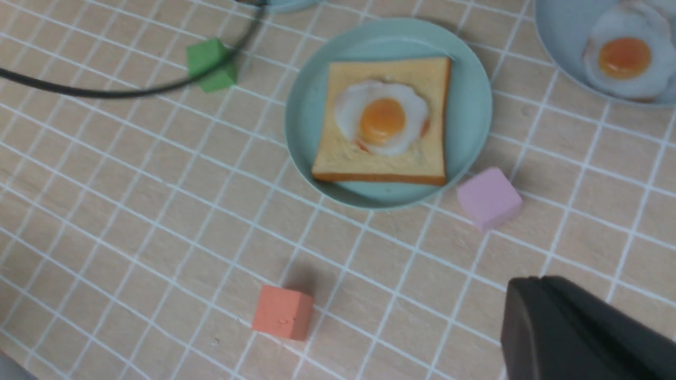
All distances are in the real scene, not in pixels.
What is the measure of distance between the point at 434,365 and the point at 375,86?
240mm

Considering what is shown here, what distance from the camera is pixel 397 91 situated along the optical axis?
424 mm

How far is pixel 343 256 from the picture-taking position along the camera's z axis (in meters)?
0.42

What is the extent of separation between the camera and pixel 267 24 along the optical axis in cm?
51.5

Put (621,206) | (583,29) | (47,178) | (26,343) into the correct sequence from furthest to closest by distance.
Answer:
(47,178), (26,343), (583,29), (621,206)

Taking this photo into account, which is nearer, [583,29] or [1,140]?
[583,29]

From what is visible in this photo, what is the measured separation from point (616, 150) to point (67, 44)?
606 millimetres

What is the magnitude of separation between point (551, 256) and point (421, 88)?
0.18 m

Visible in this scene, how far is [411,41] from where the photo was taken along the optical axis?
18.10 inches

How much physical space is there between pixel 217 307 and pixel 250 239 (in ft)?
0.22

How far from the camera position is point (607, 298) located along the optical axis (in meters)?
0.36

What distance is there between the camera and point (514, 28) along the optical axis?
1.462ft

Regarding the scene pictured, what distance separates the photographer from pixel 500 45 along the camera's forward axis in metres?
0.44

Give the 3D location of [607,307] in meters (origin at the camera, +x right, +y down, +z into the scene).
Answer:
(0.051, 0.021, 0.095)

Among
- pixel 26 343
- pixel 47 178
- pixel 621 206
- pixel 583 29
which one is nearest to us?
pixel 621 206

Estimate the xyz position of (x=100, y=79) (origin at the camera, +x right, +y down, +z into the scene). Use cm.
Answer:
(-28.3, -13.6, 54.9)

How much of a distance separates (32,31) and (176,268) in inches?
15.41

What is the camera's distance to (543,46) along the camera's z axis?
0.41 m

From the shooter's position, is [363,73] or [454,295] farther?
[363,73]

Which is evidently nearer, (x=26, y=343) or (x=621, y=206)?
(x=621, y=206)

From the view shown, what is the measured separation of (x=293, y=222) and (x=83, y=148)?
26.5 cm

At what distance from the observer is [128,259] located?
0.47 meters

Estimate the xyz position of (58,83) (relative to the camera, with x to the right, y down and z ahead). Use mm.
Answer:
(-339, -136, 564)
